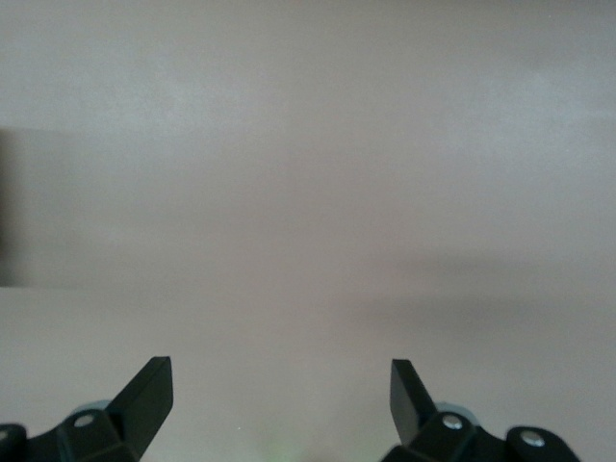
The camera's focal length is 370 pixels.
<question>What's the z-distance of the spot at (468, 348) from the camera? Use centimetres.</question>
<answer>Roughly 61.4 cm.</answer>
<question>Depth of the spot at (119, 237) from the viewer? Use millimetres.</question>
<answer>I'd estimate 588 mm.</answer>
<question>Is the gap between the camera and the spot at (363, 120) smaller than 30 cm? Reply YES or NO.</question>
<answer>NO</answer>
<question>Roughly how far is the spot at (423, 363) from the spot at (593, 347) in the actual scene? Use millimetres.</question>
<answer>I'd say 282 mm.</answer>
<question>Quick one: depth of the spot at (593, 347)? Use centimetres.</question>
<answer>Close to 61.0 cm.</answer>
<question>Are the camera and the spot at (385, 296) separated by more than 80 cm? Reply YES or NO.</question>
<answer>NO</answer>
